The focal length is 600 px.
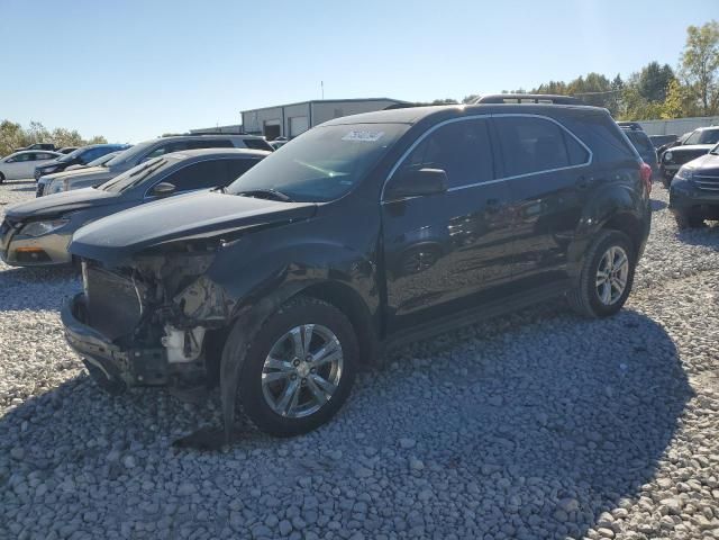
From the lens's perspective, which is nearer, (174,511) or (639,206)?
(174,511)

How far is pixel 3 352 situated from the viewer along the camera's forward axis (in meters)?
5.14

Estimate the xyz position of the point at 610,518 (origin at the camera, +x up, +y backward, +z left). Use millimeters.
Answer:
(-1181, -2842, -1197)

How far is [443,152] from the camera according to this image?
4375mm

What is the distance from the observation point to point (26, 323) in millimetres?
5934

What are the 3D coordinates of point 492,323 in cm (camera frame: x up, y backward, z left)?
(-50, -553, -124)

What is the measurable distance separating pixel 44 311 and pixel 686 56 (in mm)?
60316

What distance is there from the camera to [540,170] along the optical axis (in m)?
4.91

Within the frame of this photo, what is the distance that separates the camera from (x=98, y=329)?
3.73 m

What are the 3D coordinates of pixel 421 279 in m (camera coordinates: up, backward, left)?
(-0.07, -4.09, -0.43)

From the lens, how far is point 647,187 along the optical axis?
5.75 m

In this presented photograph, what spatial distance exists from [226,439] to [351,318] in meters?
1.07

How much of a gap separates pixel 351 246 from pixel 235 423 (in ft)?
4.40

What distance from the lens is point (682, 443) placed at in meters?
3.48

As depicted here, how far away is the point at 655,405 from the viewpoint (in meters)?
3.95

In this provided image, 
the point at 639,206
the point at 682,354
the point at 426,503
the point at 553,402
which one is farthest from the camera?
the point at 639,206

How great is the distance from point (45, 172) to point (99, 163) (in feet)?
37.8

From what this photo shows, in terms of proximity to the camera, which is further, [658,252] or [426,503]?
[658,252]

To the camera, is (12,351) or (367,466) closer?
(367,466)

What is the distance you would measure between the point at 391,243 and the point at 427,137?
2.92 ft

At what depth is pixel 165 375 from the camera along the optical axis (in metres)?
3.31

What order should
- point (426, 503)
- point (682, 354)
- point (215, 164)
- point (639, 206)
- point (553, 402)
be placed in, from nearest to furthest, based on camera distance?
point (426, 503)
point (553, 402)
point (682, 354)
point (639, 206)
point (215, 164)

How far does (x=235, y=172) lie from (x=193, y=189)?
2.29ft
